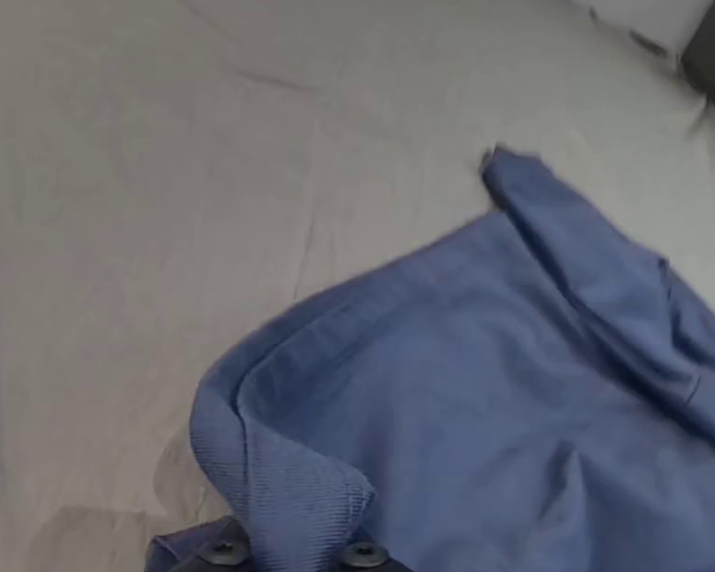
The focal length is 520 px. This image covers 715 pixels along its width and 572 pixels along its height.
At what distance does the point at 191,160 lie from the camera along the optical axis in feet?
0.87

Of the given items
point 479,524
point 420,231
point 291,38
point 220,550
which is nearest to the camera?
point 220,550

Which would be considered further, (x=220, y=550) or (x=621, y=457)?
(x=621, y=457)

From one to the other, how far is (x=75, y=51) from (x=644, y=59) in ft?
3.96

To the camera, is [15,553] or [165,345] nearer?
[15,553]

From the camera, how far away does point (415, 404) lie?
207 mm

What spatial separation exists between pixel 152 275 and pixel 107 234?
0.101 feet

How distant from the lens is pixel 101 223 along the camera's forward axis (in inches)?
8.57

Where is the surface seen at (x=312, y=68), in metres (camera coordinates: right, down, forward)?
(-0.032, -0.167, 0.380)

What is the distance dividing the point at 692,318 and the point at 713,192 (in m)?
0.41

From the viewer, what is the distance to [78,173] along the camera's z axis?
23.1 centimetres

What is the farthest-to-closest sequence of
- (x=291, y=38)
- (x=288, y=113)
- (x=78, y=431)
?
(x=291, y=38) → (x=288, y=113) → (x=78, y=431)

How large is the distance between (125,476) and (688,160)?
0.75m

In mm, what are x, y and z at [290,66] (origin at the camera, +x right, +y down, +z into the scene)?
(-48, -165, 371)

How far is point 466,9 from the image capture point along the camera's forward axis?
682mm

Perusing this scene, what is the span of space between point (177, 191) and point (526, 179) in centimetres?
23.2

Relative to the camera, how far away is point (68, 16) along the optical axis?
0.33 m

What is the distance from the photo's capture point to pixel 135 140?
0.853ft

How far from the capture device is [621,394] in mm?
258

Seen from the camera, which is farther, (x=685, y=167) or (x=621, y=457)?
(x=685, y=167)

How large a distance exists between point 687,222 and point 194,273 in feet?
1.58

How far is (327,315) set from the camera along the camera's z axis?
22.4 centimetres

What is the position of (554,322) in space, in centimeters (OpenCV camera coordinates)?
(10.8, 2.0, 27.5)
